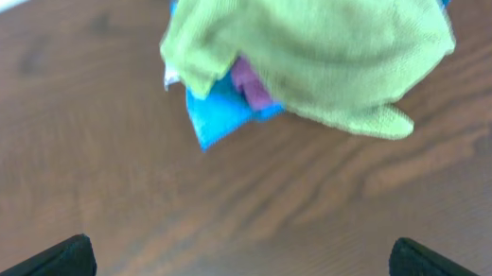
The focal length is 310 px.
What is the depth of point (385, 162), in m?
0.264
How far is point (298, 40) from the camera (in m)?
0.234
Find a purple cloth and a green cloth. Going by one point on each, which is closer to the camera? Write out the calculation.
Purple cloth: pixel (246, 81), depth ≈ 26.4 cm
Green cloth: pixel (341, 40), depth ≈ 22.5 cm
Depths: 22.5 < 26.4
Answer: green cloth
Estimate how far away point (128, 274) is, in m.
0.277
